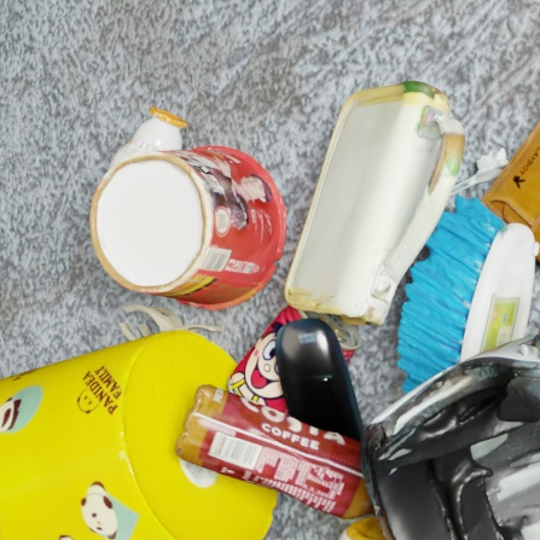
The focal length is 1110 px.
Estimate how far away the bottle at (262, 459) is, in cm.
79.7
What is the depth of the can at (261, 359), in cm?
85.8
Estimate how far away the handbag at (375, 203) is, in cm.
74.9
